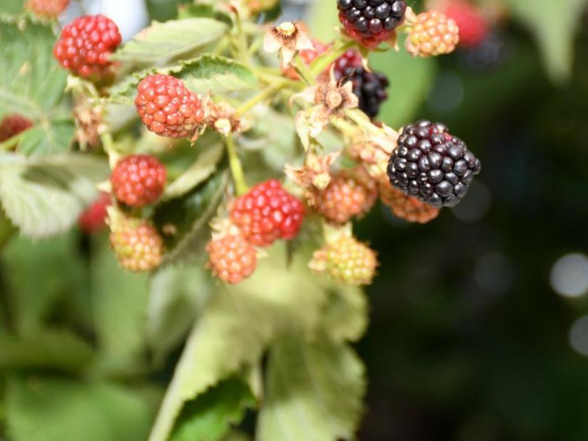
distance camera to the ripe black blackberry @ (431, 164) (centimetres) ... 26.5
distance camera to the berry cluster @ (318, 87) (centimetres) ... 27.4
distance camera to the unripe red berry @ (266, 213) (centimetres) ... 28.2
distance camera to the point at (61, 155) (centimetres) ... 29.9
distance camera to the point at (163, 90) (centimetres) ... 26.3
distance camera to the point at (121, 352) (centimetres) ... 38.9
